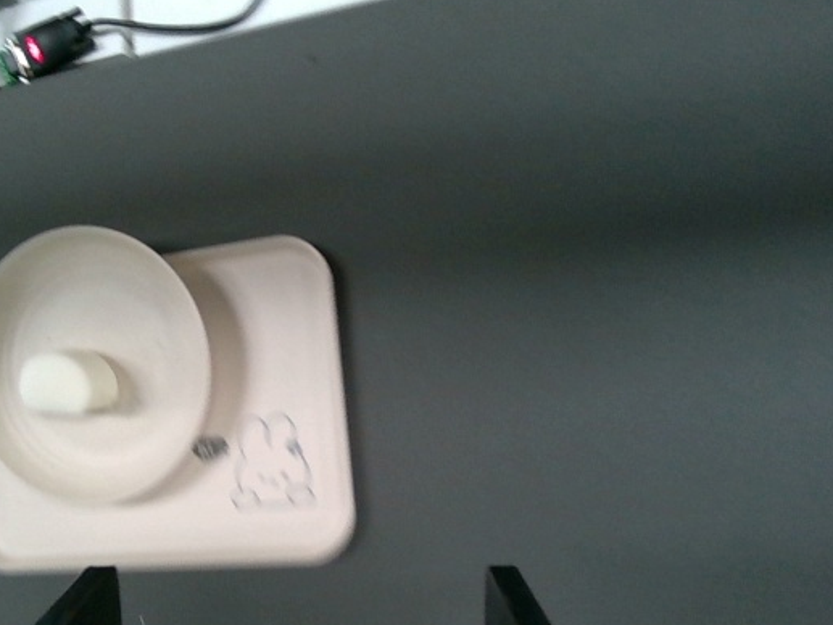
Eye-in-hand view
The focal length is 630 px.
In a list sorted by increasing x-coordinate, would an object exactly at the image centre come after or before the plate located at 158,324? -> after
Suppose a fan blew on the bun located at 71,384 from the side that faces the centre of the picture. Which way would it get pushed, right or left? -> left
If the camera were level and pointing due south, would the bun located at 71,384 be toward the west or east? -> east
